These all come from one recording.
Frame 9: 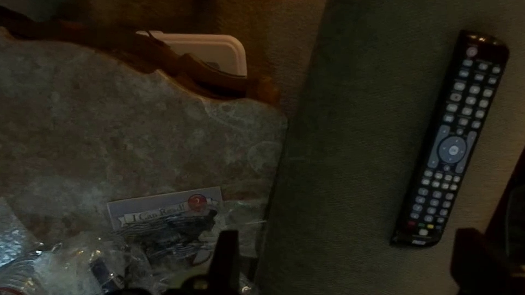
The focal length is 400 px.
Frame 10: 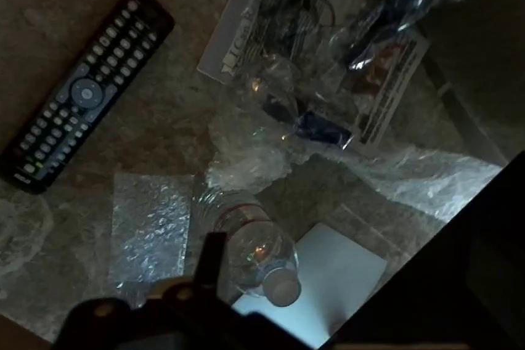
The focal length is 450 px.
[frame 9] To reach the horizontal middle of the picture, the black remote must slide left.
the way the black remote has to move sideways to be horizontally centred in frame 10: right.
